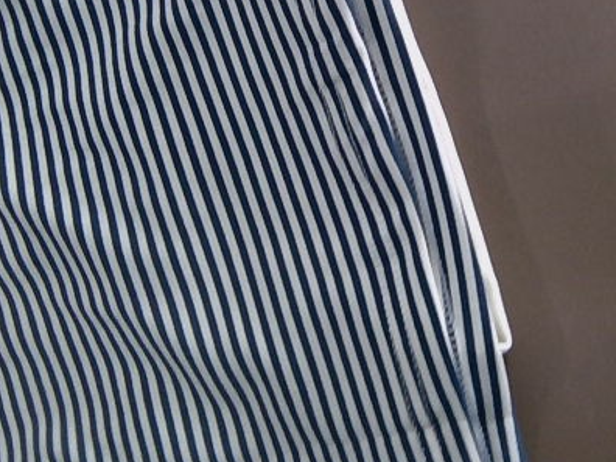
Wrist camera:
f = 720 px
How far is point (591, 133) from me, looking through this camera in inches?
Approximately 9.7 in.
What distance separates point (265, 324) from the camera in inches?
Approximately 10.5 in.
Tell me: point (451, 338) or point (49, 319), which is nearer the camera?
Point (451, 338).
